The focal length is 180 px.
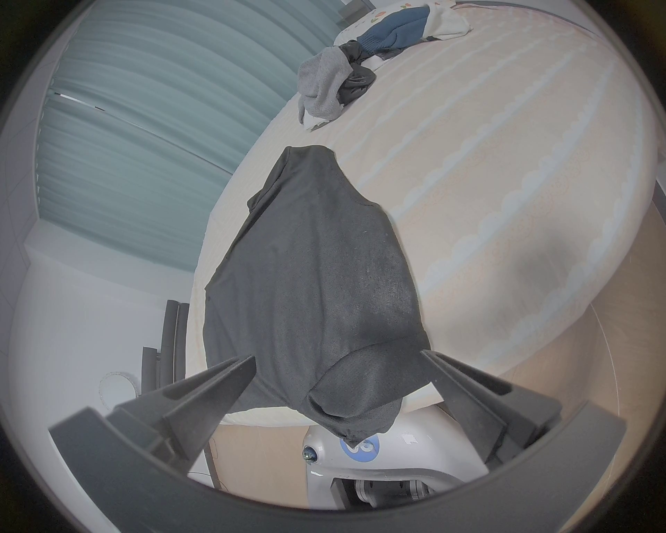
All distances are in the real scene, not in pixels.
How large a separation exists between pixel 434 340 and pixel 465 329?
0.083ft

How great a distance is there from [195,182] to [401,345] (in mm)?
1988

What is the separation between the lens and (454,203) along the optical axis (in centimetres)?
13.7

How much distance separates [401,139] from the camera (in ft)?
0.647

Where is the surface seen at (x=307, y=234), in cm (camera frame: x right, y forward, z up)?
(-3.7, 25.6, 4.7)

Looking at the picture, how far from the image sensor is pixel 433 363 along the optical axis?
0.074 metres

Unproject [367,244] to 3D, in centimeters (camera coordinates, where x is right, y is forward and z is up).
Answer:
(3.6, 18.6, 2.3)

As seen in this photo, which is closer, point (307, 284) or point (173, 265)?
point (307, 284)

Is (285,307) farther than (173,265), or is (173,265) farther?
(173,265)

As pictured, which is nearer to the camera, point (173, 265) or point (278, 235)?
point (278, 235)

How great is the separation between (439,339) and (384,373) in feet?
0.163

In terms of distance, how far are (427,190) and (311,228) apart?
15.8 centimetres

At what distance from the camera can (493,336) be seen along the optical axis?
96 millimetres

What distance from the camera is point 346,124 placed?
0.969 ft

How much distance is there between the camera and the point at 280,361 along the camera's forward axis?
213 mm

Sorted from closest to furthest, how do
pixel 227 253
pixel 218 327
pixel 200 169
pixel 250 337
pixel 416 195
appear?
pixel 416 195 → pixel 250 337 → pixel 218 327 → pixel 227 253 → pixel 200 169

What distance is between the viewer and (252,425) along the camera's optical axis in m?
0.255

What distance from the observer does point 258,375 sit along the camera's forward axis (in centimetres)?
23.6

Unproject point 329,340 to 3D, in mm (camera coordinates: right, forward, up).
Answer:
(-4, 176, -75)

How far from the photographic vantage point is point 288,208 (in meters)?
0.318

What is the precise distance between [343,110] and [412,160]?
0.284m

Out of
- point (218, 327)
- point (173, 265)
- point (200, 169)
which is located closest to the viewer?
point (218, 327)

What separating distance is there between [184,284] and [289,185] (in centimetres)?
262.5
